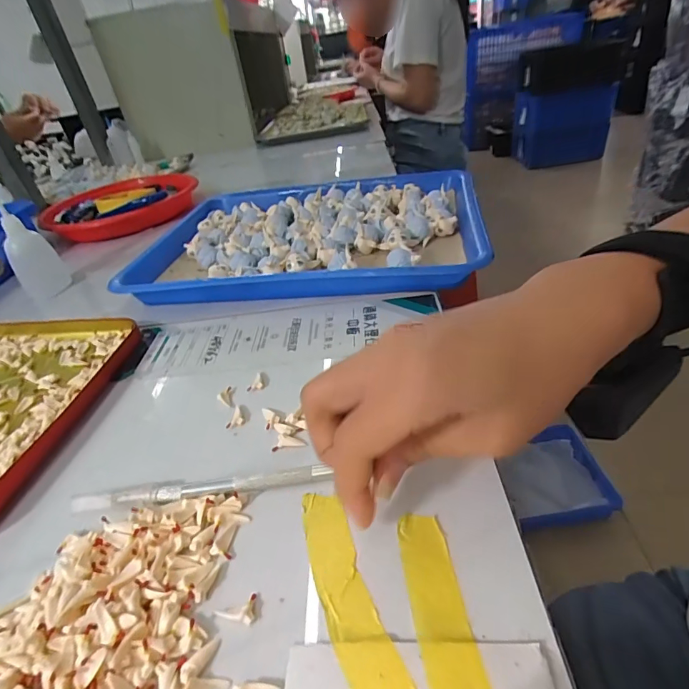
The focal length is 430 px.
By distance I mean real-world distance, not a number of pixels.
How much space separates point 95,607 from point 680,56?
81.46 inches

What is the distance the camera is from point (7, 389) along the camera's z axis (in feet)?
1.035

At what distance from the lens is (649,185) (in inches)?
64.98

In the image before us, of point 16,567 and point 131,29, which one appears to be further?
point 131,29

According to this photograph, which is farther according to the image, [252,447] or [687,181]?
[687,181]

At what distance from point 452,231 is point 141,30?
939mm

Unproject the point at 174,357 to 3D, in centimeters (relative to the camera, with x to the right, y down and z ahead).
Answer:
(-13.1, 1.0, 32.7)

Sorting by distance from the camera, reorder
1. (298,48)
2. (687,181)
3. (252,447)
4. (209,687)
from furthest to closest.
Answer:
(298,48), (687,181), (252,447), (209,687)

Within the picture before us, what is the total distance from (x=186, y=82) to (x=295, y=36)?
3.871 feet

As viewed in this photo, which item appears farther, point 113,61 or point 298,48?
point 298,48

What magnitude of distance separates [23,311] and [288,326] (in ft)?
1.031

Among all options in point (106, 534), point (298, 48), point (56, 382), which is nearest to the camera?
point (106, 534)

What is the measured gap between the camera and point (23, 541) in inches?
8.51

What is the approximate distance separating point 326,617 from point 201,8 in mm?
1048

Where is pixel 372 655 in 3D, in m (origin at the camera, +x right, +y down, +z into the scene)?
(0.010, 0.111, 0.153)

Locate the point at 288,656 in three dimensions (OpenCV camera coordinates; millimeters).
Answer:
(-21, 115, 157)

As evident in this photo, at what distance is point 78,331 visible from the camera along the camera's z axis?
36.2 centimetres

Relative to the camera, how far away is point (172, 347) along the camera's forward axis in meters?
0.338

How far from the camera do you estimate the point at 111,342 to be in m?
0.343

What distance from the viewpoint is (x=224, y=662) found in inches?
6.29

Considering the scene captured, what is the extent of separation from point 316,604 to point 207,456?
10.6 cm

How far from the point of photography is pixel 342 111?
3.469 ft

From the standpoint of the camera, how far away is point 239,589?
180 mm
